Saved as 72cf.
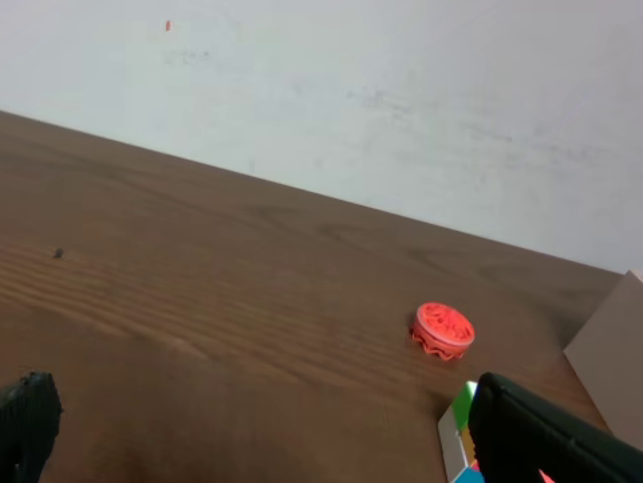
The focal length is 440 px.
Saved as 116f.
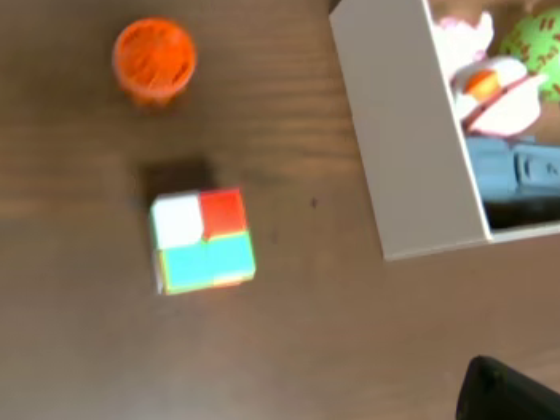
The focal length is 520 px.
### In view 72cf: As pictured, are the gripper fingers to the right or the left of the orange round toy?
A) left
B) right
A

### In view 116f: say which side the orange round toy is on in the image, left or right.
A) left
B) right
A

